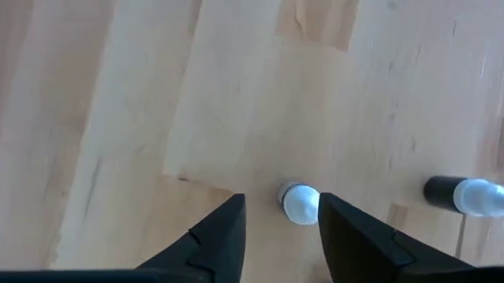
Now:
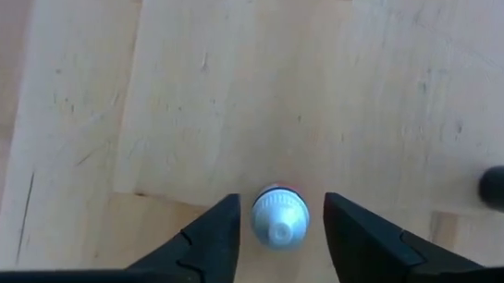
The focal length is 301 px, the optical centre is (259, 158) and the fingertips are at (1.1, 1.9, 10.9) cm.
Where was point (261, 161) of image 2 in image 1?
[274, 159]
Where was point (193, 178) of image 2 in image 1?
[224, 169]
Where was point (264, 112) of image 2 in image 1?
[279, 124]
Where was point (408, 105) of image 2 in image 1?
[380, 129]
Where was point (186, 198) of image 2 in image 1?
[217, 184]
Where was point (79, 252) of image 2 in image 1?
[134, 221]
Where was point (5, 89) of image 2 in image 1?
[81, 91]
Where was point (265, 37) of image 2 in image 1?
[284, 71]
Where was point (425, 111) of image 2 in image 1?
[392, 134]
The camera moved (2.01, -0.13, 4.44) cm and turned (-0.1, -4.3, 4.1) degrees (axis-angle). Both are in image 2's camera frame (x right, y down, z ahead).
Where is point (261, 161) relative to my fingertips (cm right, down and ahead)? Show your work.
Same point in image 1: (274, 159)
Lens distortion: small
With the camera's turn undone = (274, 159) rotated by (0.1, 4.3, -4.1) degrees = (297, 157)
Parallax in x = 297 - 261 = 36 px
Pixels from centre = 297 - 259 = 38 px
Depth = (focal length * move right - pixels from centre * move ahead) / parallax = (301 * 2.01 - 38 * 4.44) / 36 = (605.01 - 168.72) / 36 = 436.29 / 36 = 12.1 cm
Right of the camera = (x - centre x) * depth / focal length = (261 - 259) * 12.1 / 301 = 0.1 cm
Down from the camera = (y - centre y) * depth / focal length = (161 - 158) * 12.1 / 301 = 0.1 cm
From the fingertips = (right, down, depth) - fingertips = (0.1, 0.1, 12.1) - (1.1, 1.9, 10.9) = (-1.0, -1.8, 1.2) cm
Between the fingers? no
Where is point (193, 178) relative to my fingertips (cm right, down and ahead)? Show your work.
Same point in image 1: (224, 169)
Lens distortion: small
With the camera's turn undone = (224, 169) rotated by (0.1, 4.3, -4.1) degrees = (248, 170)
Parallax in x = 248 - 193 = 55 px
Pixels from centre = 248 - 259 = -11 px
Depth = (focal length * move right - pixels from centre * move ahead) / parallax = (301 * 2.01 - (-11) * 4.44) / 55 = (605.01 - (-48.84)) / 55 = 653.85 / 55 = 11.9 cm
Right of the camera = (x - centre x) * depth / focal length = (193 - 259) * 11.9 / 301 = -2.6 cm
Down from the camera = (y - centre y) * depth / focal length = (178 - 158) * 11.9 / 301 = 0.8 cm
From the fingertips = (right, down, depth) - fingertips = (-2.6, 0.8, 11.9) - (1.1, 1.9, 10.9) = (-3.7, -1.1, 1.0) cm
Between the fingers? maybe
